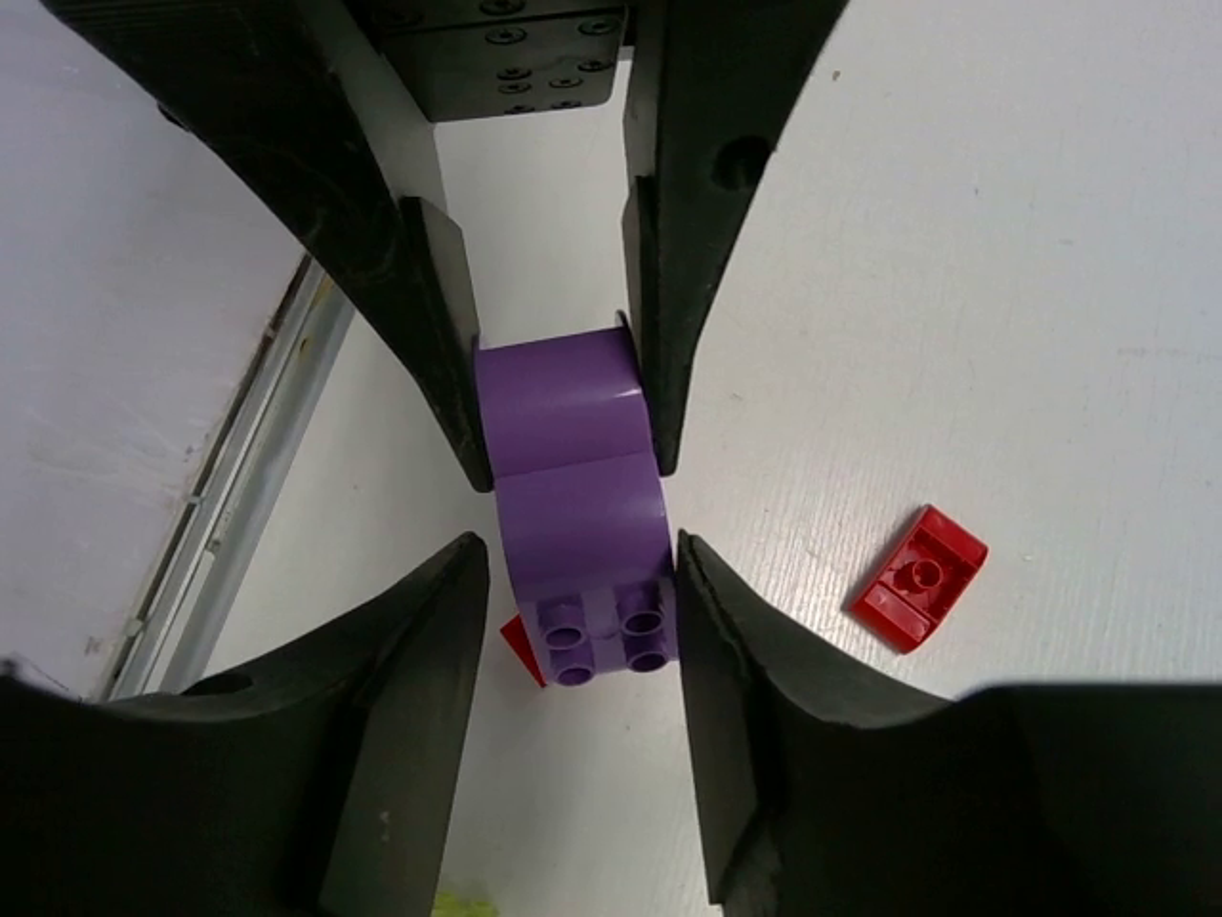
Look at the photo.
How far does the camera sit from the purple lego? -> The distance between the lens and the purple lego is 5.7 inches.
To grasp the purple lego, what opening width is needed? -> From the image, the width of the purple lego is estimated at 1.3 inches.
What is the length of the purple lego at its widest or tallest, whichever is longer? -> The actual length of the purple lego is close to 2.8 inches.
